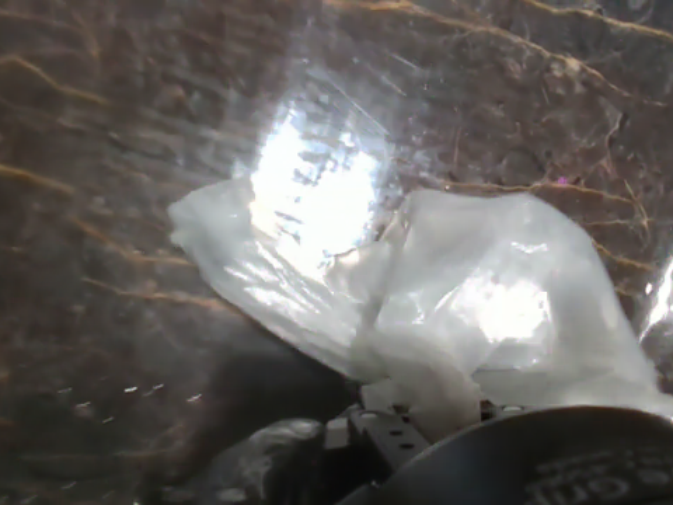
Can you tell if the surface at (x=232, y=119) is more than 10 centimetres away from the camera? Write 1 for yes and 0 for no.
Answer: 1
what is distance of the surface at (x=634, y=321) to the camera
Answer: approx. 29.7 centimetres
Checking: how far is the surface at (x=94, y=365) from my camera right now?
Answer: approx. 27.5 centimetres
What is the distance between the camera and the surface at (x=588, y=153)?
Answer: approx. 29.6 centimetres
Between the surface at (x=38, y=66) and the surface at (x=94, y=365), what's the distance?
Answer: approx. 13.3 centimetres
Checking: how far is the surface at (x=588, y=153) from the surface at (x=232, y=119)?
Answer: approx. 16.2 centimetres
How distant is the surface at (x=480, y=136) from the surface at (x=634, y=321)?
Answer: approx. 11.0 centimetres
